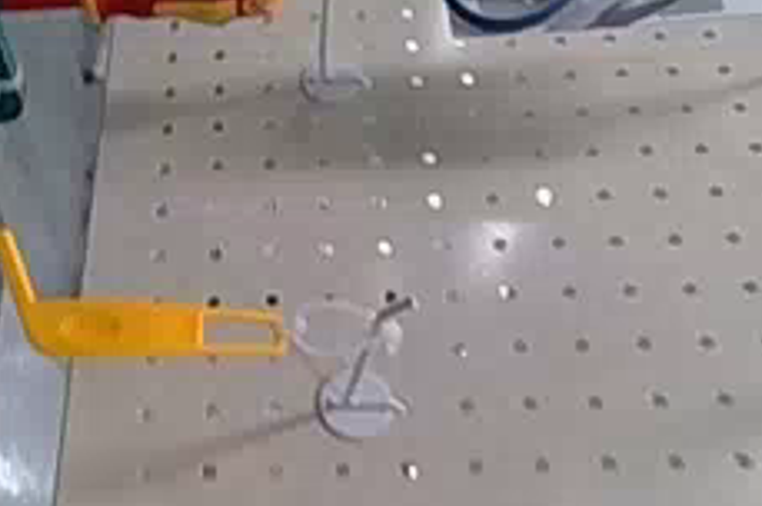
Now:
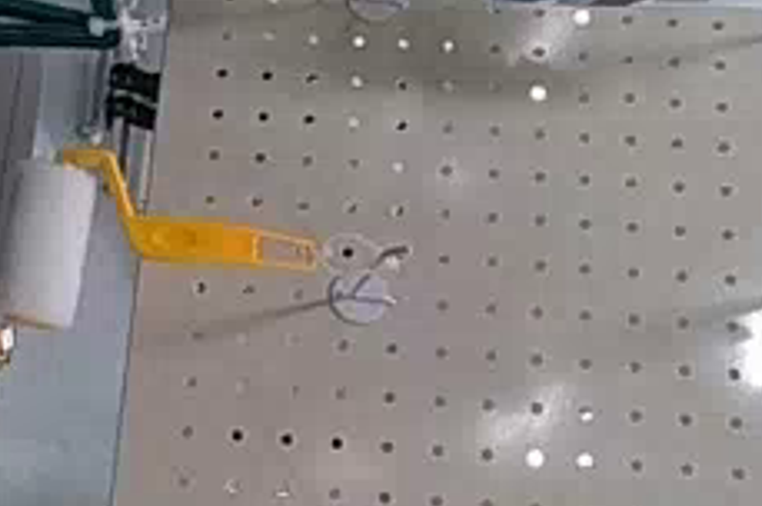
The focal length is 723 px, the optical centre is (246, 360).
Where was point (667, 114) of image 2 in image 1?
[694, 161]
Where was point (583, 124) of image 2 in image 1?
[599, 181]
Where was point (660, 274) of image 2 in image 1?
[742, 341]
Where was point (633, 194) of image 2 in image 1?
[680, 251]
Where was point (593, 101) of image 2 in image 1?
[605, 157]
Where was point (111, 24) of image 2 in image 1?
[6, 85]
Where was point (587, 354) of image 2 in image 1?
[674, 450]
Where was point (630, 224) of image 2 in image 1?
[686, 285]
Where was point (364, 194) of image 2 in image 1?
[346, 282]
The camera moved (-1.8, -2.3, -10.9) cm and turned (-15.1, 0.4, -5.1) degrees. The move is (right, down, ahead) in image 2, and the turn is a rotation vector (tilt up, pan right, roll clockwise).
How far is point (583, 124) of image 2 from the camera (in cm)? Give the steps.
Match in image 1: (599, 181)
Lens distortion: small
Corrected for the turn = (599, 181) rotated by (15.1, -0.4, 5.1) degrees = (654, -2)
Disparity in y = -2 - 124 = -126 px
Pixels from centre = -2 - 360 = -362 px
Depth = (focal length · move down - pixels from centre · move ahead) / disparity = (723 · (-2.3) - (-362) · (-10.9)) / (-126) = (-1662.9 - 3945.8) / (-126) = -5608.7 / (-126) = 44.5 cm
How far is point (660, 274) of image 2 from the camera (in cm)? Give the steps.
Match in image 1: (742, 341)
Lens distortion: small
Corrected for the turn = (742, 341) rotated by (15.1, -0.4, 5.1) degrees = (760, 192)
Disparity in x = 760 - 660 = 100 px
Pixels from centre = 760 - 246 = 514 px
Depth = (focal length · move right - pixels from centre · move ahead) / disparity = (723 · (-1.8) - 514 · (-10.9)) / 100 = (-1301.4 - (-5602.6)) / 100 = 4301.2 / 100 = 43.0 cm
